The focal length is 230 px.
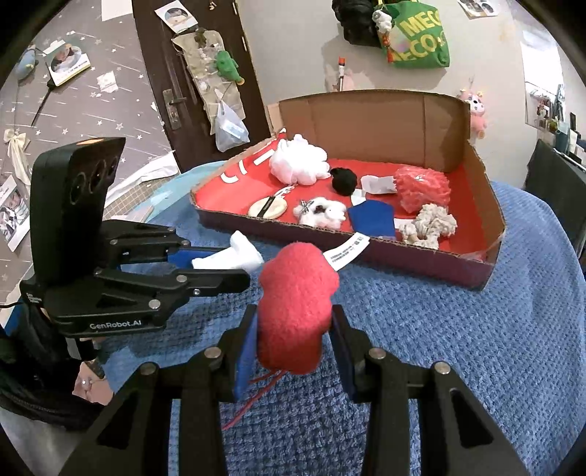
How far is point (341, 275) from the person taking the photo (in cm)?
20.1

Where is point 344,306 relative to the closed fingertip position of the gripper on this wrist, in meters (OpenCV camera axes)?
(0.040, 0.006, 0.047)

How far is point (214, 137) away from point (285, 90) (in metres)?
0.589

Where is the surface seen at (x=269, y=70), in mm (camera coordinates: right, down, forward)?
(-165, -1280, 1175)

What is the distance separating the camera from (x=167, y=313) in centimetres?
10.8

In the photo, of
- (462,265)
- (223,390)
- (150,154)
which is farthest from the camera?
(150,154)

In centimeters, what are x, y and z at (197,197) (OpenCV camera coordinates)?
(-13.4, -7.9, 28.8)

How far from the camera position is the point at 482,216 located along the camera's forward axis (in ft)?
0.520

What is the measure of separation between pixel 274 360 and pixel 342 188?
244mm

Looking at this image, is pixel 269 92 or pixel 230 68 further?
pixel 269 92

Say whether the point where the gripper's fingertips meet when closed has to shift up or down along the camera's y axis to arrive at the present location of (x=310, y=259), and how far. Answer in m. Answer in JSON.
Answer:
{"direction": "up", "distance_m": 0.034}

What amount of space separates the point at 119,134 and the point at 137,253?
105.2cm

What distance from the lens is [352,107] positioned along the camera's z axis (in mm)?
319

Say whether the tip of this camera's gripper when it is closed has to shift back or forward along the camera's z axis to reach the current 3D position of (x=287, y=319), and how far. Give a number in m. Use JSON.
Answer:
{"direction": "back", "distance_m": 0.030}

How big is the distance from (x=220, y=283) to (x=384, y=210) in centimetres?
18.9

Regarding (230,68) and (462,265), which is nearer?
(462,265)

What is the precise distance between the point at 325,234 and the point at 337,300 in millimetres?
57

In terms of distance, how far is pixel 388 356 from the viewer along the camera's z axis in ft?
0.237

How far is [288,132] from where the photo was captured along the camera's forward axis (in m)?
0.417

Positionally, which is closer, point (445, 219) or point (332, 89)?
point (445, 219)

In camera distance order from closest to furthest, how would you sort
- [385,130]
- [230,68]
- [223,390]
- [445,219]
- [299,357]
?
[223,390]
[299,357]
[445,219]
[385,130]
[230,68]

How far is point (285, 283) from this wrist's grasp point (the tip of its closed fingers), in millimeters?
30

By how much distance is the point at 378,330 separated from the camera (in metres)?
0.153

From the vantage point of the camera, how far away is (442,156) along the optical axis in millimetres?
288

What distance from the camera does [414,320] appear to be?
15.0cm

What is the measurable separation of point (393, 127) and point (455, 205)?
0.578 ft

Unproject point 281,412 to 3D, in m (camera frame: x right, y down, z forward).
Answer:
(-0.008, 0.105, 0.123)
